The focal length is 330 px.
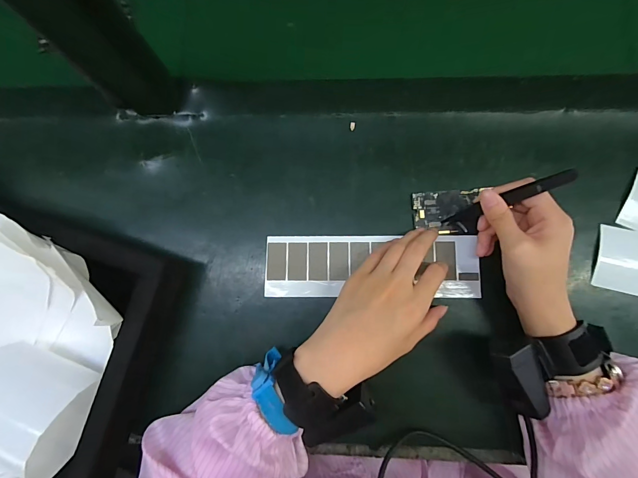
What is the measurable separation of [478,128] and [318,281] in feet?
0.778

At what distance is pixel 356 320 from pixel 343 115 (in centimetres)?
22.2

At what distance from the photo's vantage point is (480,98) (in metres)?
0.358

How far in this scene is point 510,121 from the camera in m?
0.353

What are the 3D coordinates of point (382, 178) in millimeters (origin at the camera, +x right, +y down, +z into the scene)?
(68, -65, 358)

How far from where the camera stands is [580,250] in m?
0.333

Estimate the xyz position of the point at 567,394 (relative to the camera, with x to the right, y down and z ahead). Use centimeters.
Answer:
(20.6, 12.8, 27.4)

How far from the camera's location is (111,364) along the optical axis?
0.992ft

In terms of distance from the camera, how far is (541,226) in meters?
0.273

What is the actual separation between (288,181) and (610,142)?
0.336 m

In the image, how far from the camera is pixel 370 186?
0.358m

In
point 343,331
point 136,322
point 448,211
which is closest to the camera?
point 343,331

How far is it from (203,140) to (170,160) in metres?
0.043

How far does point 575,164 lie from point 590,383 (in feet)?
0.704

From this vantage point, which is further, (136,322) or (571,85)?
(571,85)

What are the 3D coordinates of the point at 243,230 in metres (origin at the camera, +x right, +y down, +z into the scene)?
(-0.082, -0.010, 0.360)

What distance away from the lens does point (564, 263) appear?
275 millimetres

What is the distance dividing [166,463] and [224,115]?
0.347m

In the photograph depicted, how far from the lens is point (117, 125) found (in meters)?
0.381

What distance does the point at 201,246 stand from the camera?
1.177 feet

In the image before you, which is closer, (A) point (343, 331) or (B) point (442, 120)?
(A) point (343, 331)

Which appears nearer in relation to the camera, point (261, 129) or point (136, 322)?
point (136, 322)

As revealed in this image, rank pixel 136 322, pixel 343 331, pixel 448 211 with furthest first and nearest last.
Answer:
pixel 448 211, pixel 136 322, pixel 343 331
